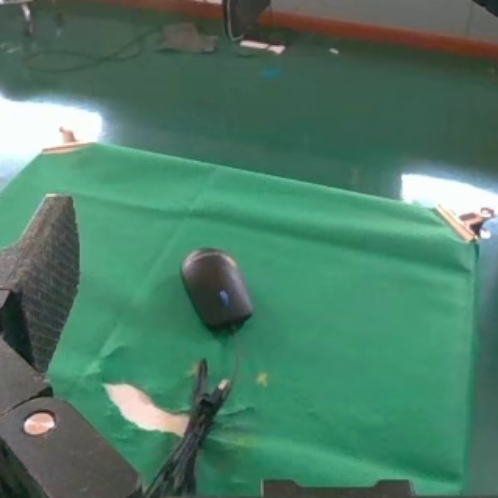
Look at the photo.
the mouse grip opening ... 6.3 cm
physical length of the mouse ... 9.6 cm
